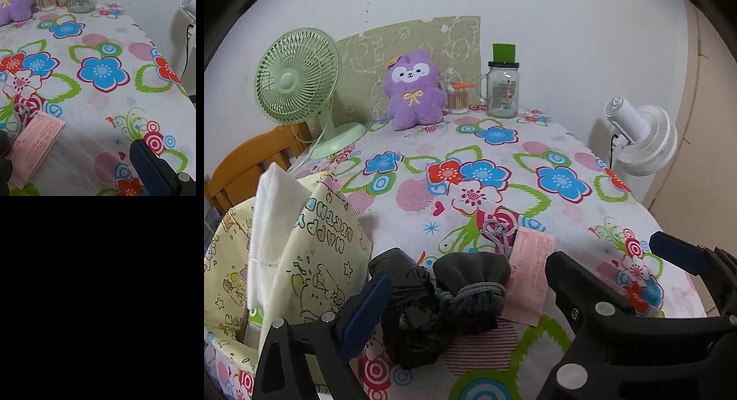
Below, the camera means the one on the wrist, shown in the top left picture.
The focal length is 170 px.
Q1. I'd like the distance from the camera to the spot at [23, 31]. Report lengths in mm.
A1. 377mm.

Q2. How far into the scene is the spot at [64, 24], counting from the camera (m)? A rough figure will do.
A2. 0.39m.

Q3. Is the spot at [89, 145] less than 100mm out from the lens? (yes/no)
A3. No.

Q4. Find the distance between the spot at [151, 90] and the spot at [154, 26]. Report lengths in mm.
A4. 544mm.

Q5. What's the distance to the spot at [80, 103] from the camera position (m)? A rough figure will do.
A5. 0.22m.

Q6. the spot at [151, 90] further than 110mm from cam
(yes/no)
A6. Yes.

